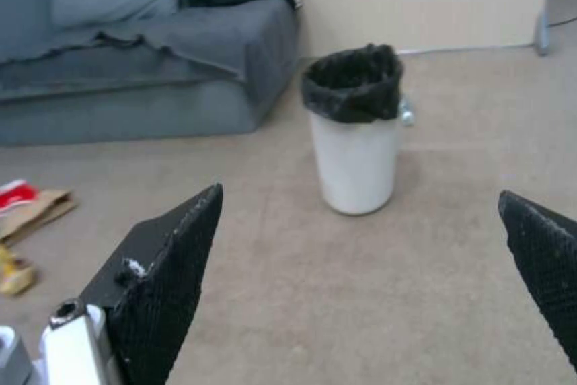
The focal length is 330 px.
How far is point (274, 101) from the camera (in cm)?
145.5
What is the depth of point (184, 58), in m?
1.154
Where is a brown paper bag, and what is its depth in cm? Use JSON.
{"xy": [25, 219], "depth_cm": 96.7}
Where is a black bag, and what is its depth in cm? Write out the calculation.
Pixel: (337, 94)
Edges: (301, 83), (399, 83)
Size in the image = 399 - 301 = 98 px
Real size ≈ 21.6 cm
Depth = focal length * real size / size in the image = 330 * 21.6 / 98 = 72.7 cm
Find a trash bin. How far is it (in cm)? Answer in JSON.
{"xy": [360, 114], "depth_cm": 70.3}
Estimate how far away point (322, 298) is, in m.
0.673
